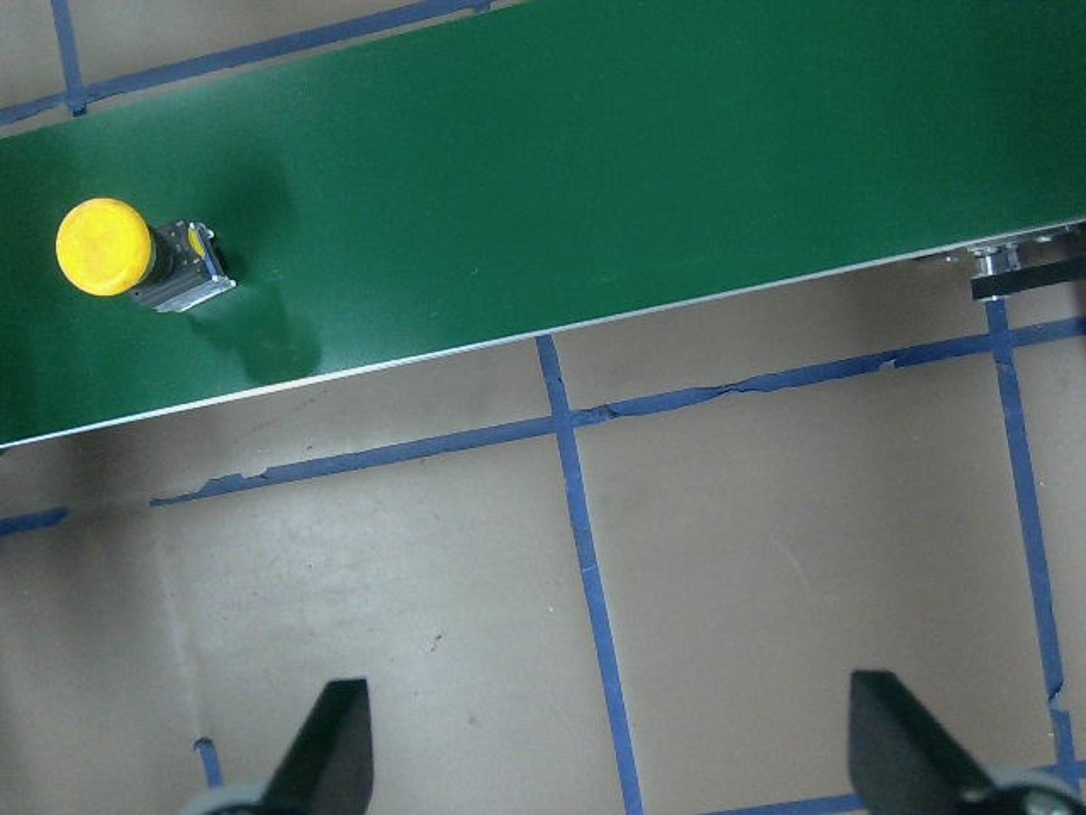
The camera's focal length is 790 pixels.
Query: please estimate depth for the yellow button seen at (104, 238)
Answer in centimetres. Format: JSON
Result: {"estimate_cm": 31.4}
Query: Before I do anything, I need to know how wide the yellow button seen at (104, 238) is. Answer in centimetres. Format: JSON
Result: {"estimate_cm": 3.8}
